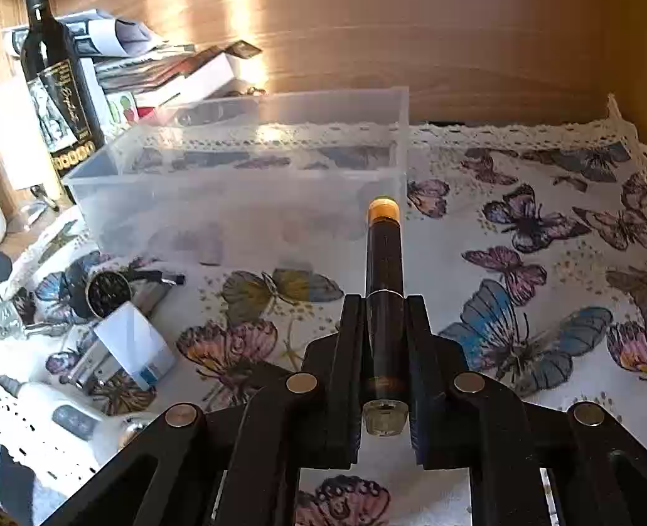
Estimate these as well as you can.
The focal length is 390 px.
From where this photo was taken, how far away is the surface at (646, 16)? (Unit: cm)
20.4 cm
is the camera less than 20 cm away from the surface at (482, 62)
nope
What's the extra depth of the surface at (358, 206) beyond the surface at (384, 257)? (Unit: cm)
8.4 cm
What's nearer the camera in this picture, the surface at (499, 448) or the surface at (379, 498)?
the surface at (499, 448)
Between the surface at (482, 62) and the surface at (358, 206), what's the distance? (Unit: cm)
30.6 cm
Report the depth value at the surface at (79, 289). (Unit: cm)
26.4 cm
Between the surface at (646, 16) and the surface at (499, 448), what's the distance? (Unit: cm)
39.0 cm
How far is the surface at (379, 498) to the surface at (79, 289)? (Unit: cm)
25.9 cm
